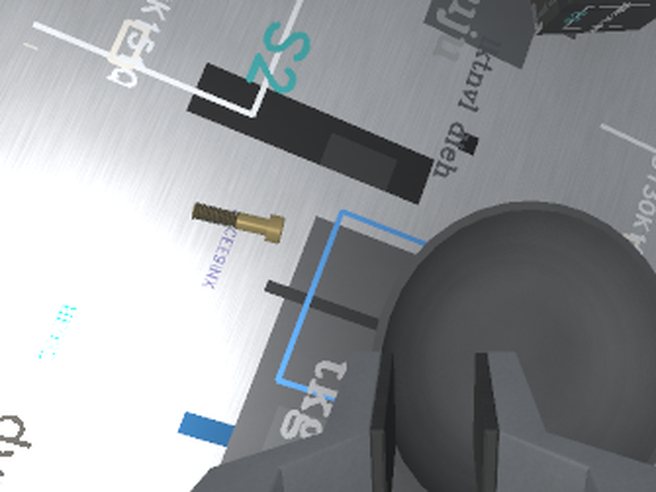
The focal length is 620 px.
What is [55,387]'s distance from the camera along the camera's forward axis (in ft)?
0.69

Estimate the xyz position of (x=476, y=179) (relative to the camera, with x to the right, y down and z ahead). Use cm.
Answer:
(5.6, -2.5, 22.6)

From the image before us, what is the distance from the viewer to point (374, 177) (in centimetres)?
22.3

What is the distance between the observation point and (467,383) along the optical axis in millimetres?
217

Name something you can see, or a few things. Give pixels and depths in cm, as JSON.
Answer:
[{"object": "bolt", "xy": [241, 220], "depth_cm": 21.0}, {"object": "bowl", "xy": [539, 310], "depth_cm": 22.1}]

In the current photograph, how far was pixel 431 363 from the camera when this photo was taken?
21.5cm

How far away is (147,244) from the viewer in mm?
215

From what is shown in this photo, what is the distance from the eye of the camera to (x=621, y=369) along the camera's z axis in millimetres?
217

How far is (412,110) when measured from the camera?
22.6 cm

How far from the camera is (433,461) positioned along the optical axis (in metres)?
0.20
